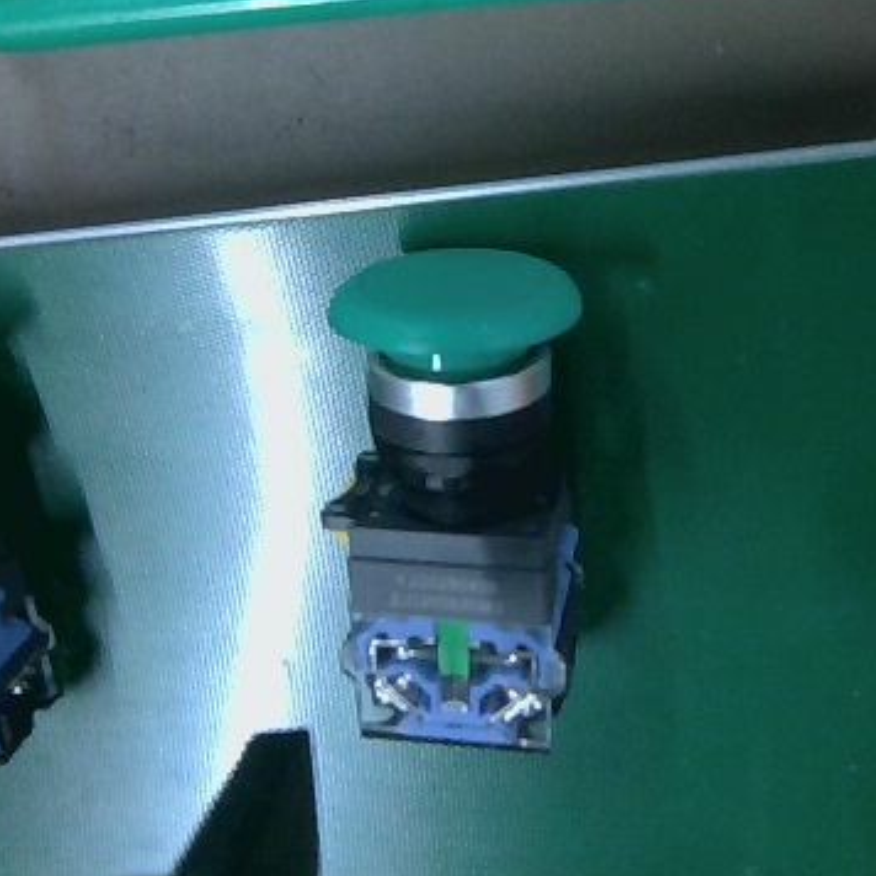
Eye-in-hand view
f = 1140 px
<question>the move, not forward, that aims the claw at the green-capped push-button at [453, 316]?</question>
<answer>2.9 centimetres left / 6.1 centimetres up</answer>
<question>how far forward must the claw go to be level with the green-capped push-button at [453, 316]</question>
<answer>1.3 centimetres</answer>
